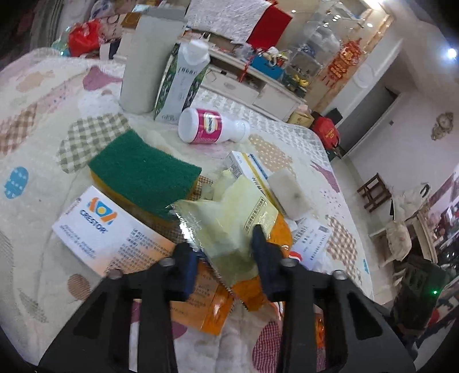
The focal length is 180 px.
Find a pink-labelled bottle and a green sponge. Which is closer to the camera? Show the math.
Pink-labelled bottle: at (200, 126), depth ≈ 21.5 cm
Green sponge: at (137, 171), depth ≈ 14.3 cm
Compare the depths: 14.3 < 21.5
Closer: green sponge
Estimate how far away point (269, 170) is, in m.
0.285
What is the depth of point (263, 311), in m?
0.140
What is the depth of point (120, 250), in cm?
10.4
